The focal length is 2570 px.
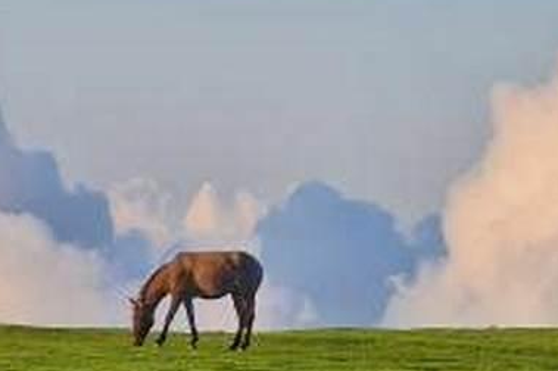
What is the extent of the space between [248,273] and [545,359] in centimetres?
822

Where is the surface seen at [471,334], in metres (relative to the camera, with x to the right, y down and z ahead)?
(5.15, 3.99, 68.59)

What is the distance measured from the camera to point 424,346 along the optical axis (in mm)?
62612

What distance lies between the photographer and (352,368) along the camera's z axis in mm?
54416

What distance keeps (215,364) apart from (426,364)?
6.10 m

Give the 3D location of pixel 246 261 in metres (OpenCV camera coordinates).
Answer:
(-0.81, 1.90, 64.22)

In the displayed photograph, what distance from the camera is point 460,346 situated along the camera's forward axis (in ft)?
207

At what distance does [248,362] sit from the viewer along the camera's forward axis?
53815 millimetres

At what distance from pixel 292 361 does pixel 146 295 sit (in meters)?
9.47

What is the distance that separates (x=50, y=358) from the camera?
2138 inches

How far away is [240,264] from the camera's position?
64.2 metres

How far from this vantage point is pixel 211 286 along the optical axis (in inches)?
2525

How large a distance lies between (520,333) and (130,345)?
12.8m

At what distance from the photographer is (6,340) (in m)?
62.2

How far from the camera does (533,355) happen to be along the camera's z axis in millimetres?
61246

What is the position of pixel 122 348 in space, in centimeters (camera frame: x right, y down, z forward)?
(-362, 378, 5955)

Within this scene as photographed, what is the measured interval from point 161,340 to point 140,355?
628 centimetres

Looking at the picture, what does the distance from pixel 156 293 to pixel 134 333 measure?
6.42 feet
